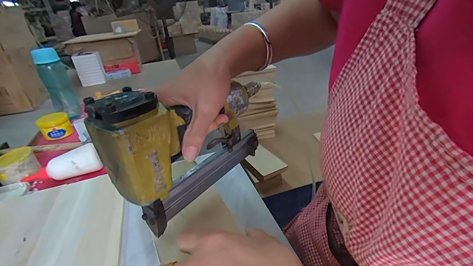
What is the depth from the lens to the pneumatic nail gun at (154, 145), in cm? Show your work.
Edge pixels: (91, 140), (258, 140)
Real size parallel to the image plane ≈ 20.2 cm
Apparent size = 258 - 91 = 167 px
Focal length ≈ 240 px
Depth = focal length × real size / apparent size = 240 × 20.2 / 167 = 29.0 cm
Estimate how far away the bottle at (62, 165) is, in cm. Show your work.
Edge pixels: (21, 181), (96, 152)
Real size parallel to the image plane ≈ 17.8 cm
Apparent size = √((96 - 21)² + (181 - 152)²) = 80 px
Depth = focal length × real size / apparent size = 240 × 17.8 / 80 = 53.4 cm
